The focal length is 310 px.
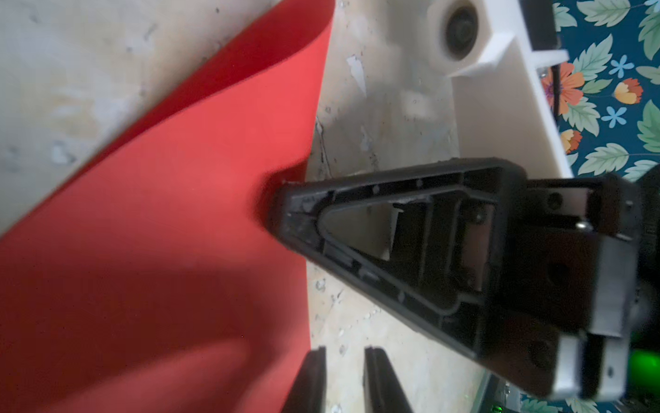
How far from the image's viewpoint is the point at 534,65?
110 millimetres

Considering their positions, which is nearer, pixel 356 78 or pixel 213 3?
pixel 213 3

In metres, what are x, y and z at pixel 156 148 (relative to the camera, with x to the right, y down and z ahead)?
(-0.041, -0.013, 0.077)

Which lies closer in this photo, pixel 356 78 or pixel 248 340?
pixel 248 340

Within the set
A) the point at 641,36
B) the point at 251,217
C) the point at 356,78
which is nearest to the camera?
the point at 251,217

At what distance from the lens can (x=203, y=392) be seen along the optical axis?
9.2 cm

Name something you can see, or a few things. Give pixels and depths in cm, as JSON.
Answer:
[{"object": "paper", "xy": [158, 244], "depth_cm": 8.0}]

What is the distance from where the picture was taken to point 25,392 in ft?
0.211

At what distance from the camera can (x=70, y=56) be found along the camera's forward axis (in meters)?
0.065

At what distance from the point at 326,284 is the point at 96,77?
9.8 cm

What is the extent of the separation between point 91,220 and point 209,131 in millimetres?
32

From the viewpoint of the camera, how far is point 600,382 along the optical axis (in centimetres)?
8.2

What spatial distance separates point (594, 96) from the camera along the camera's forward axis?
19.05 inches

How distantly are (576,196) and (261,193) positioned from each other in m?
0.102

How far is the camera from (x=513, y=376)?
97mm

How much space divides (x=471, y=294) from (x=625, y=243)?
46 mm

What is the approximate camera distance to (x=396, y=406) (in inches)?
2.80

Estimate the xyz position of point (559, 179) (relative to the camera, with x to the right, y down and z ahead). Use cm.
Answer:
(8.1, -0.9, 10.4)
